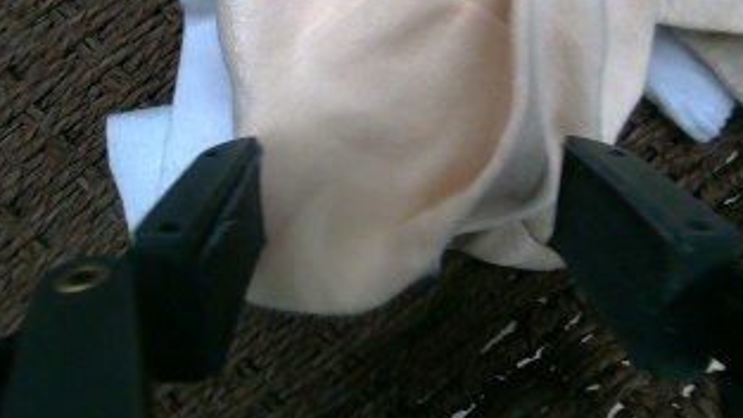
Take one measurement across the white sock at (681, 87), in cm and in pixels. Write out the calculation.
Actual size ~ 1.8 cm
Endpoints: (662, 108), (703, 64)
Apparent size = sqrt((703 - 662)**2 + (108 - 64)**2) = 60 px
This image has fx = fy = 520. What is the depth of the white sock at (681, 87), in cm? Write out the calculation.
Depth = focal length * actual size / apparent size = 520 * 1.8 / 60 = 15.6 cm
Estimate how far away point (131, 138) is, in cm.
13.7
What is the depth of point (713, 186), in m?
0.170
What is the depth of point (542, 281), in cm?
16.5
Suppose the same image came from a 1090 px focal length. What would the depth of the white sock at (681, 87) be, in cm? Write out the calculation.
Depth = focal length * actual size / apparent size = 1090 * 1.8 / 60 = 32.7 cm
